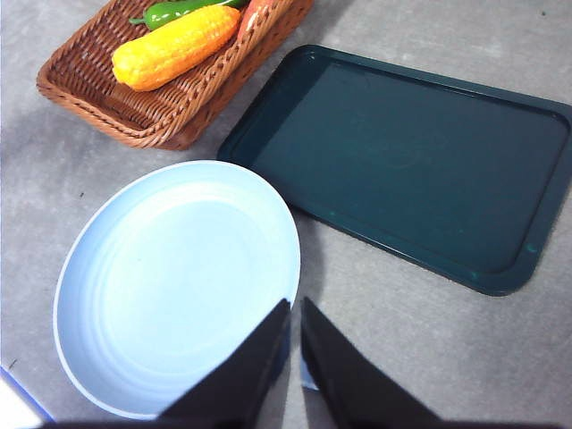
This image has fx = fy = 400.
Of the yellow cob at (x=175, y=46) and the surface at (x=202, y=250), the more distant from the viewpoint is the yellow cob at (x=175, y=46).
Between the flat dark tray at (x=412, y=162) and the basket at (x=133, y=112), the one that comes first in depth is the flat dark tray.
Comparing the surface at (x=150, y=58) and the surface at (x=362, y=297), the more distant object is the surface at (x=150, y=58).
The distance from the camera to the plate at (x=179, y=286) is 32 centimetres.
